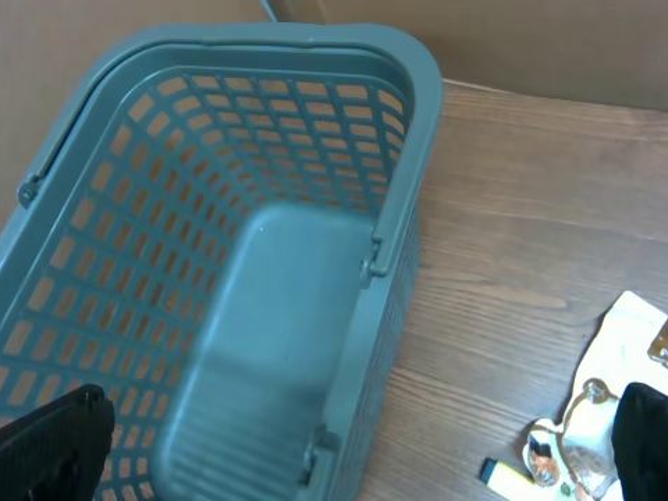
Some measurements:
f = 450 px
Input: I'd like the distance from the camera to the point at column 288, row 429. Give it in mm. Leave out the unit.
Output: 474
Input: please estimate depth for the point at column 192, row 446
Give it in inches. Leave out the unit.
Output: 19.9
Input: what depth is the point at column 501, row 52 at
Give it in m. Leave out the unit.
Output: 0.550
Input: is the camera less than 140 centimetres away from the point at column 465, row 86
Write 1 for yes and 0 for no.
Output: 1
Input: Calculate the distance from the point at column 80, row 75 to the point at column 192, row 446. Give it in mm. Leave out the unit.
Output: 410
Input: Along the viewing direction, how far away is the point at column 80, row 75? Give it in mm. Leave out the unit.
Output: 466
